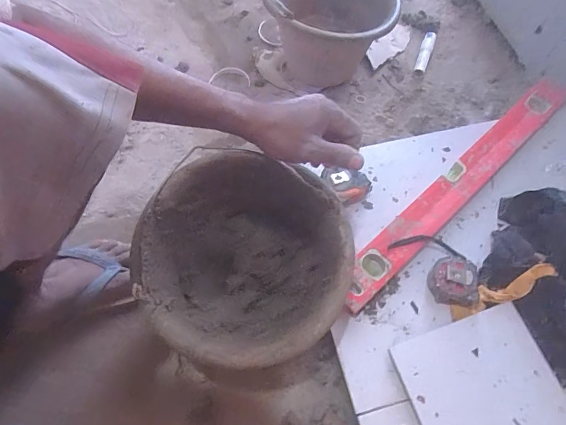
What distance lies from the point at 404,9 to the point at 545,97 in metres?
0.414

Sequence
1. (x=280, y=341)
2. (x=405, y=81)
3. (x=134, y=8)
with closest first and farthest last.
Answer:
(x=280, y=341), (x=405, y=81), (x=134, y=8)

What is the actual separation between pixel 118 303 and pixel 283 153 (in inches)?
13.50

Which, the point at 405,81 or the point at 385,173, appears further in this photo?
the point at 405,81

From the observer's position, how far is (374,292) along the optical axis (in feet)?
1.805

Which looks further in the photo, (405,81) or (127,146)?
(405,81)

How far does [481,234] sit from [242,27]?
2.216 ft

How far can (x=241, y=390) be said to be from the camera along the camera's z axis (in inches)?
21.24

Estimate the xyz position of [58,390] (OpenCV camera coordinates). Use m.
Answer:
(-0.293, 0.233, 0.521)

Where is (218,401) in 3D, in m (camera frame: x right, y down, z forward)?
(-0.087, 0.256, 0.535)

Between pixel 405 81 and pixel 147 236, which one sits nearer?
pixel 147 236

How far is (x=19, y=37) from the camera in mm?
232

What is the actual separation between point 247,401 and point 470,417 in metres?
0.288

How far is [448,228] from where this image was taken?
24.46 inches

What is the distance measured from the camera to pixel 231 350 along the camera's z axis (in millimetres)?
422

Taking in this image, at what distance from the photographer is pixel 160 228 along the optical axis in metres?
0.477

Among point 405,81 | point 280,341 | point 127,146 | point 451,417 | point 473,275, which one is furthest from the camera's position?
point 405,81

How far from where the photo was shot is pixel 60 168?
253mm

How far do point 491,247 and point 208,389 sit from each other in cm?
46.8

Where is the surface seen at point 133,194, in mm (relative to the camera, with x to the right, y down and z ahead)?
(-268, -33, 709)

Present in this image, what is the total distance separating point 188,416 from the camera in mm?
530

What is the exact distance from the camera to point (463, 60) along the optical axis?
2.890 ft

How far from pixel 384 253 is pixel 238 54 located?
56.2cm
